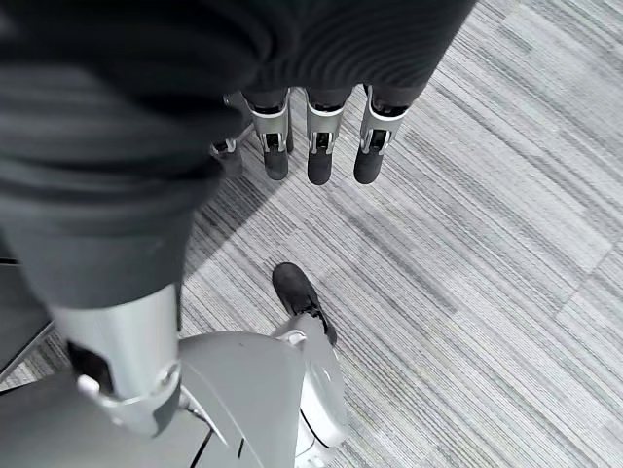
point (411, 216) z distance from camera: 24 in
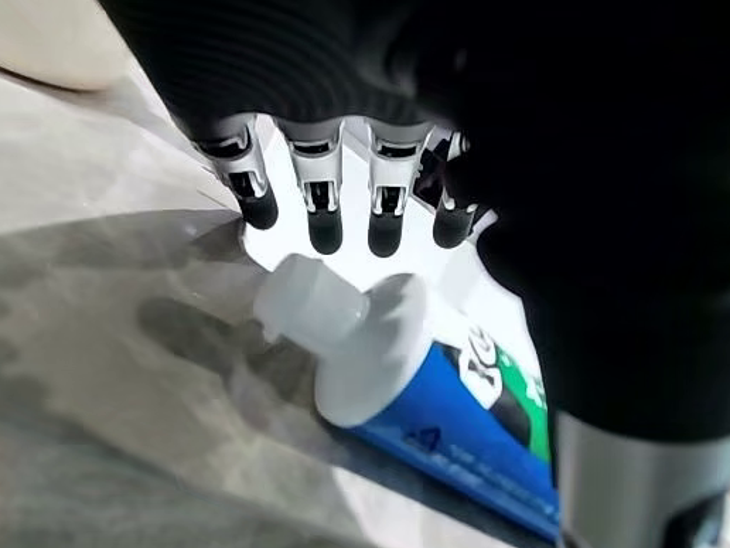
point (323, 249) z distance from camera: 8 in
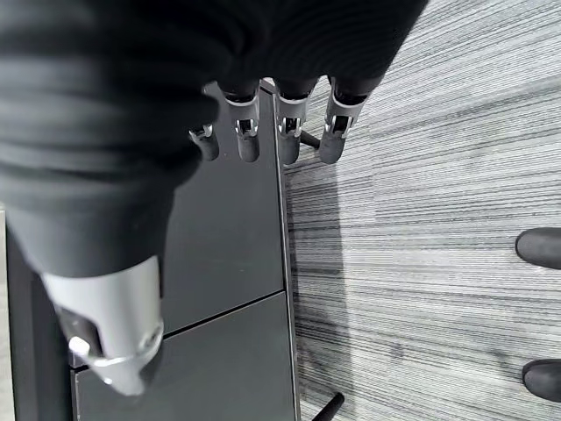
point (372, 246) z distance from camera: 25 in
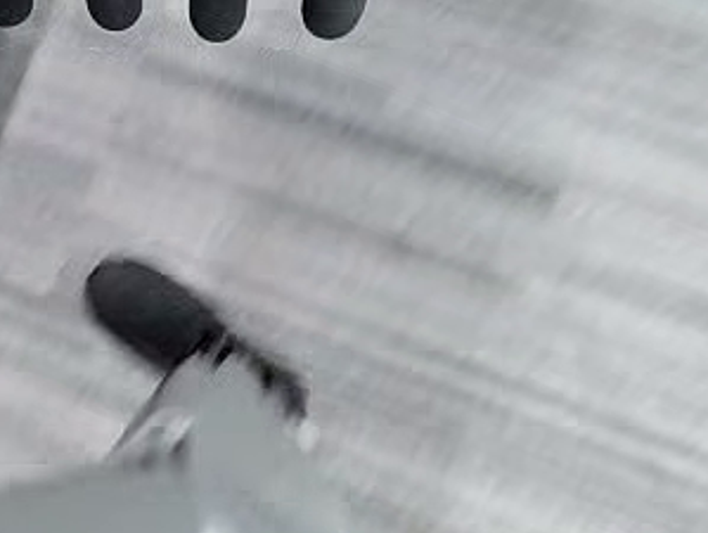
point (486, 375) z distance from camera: 23 in
